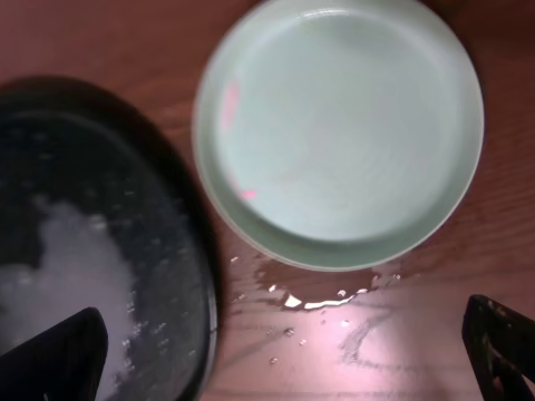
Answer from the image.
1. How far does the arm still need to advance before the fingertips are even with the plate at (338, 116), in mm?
184
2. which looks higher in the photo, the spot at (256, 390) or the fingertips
the fingertips
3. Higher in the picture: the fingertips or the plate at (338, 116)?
the plate at (338, 116)
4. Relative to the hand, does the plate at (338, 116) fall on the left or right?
right
